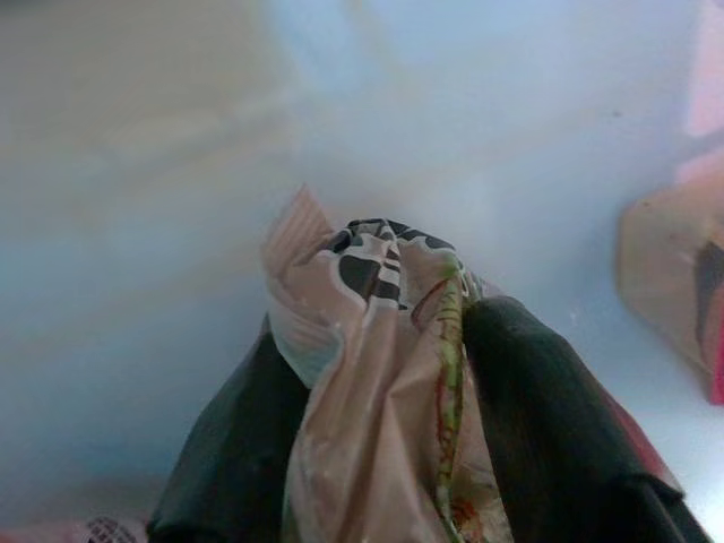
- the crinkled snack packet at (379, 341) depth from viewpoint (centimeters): 6.9
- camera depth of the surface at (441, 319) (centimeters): 7.7
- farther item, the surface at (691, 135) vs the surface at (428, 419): surface at (691, 135)
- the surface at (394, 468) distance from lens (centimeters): 6.0
